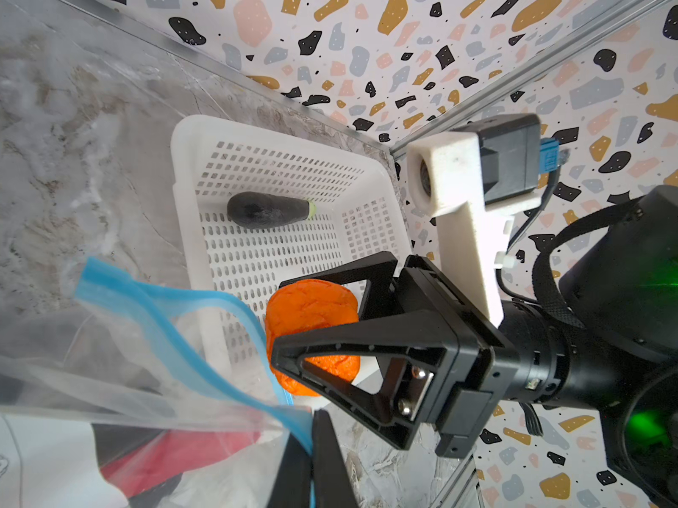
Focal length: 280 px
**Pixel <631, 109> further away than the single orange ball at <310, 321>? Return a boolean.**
true

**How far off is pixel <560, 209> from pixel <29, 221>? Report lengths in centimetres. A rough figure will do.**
82 centimetres

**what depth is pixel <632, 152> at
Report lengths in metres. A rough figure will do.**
0.58 metres

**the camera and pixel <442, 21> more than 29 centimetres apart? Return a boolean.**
true

